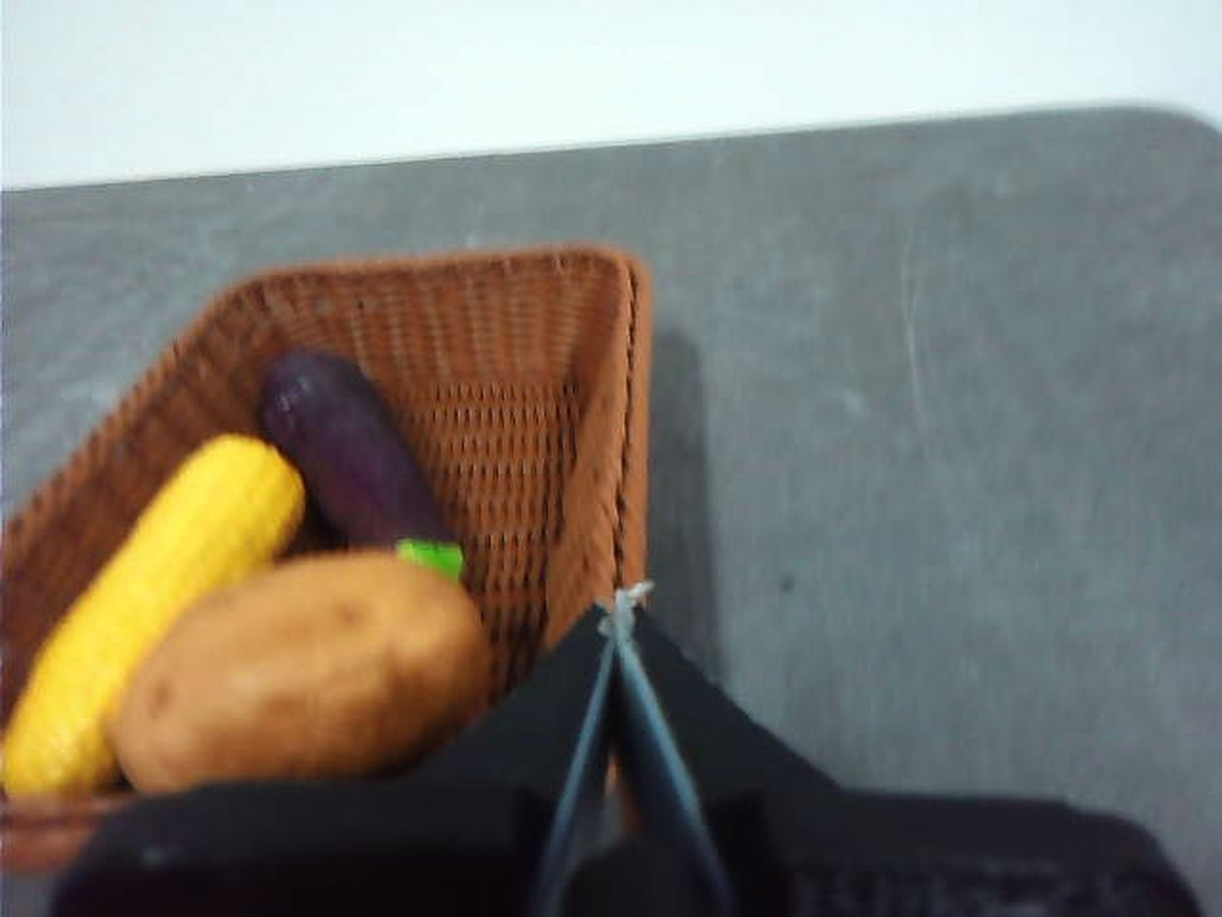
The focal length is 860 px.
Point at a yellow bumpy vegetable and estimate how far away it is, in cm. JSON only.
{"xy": [163, 595], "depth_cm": 24.4}
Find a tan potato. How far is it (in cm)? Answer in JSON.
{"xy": [308, 669], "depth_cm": 20.3}
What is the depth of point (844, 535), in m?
0.316
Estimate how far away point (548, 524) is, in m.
0.322
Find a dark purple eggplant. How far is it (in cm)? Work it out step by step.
Position in the image: (346, 461)
Edge pixels: (307, 493), (400, 430)
Size in the image = √((400 - 307)² + (493 - 430)²) = 112 px
Physical size ≈ 3.9 cm
Distance from the camera = focal length · physical size / size in the image = 860 · 3.9 / 112 = 29.9 cm
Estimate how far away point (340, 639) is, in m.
0.208
